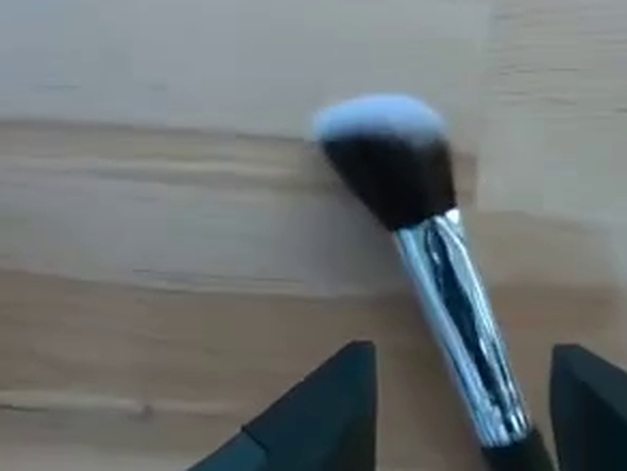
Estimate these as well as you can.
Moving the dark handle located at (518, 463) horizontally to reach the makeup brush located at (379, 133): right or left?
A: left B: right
A
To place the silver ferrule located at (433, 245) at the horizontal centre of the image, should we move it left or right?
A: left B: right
A
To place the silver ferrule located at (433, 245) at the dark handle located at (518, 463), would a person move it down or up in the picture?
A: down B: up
A
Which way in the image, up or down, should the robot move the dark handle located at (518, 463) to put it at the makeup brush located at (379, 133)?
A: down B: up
B
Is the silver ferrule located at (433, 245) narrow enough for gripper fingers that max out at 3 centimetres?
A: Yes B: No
A
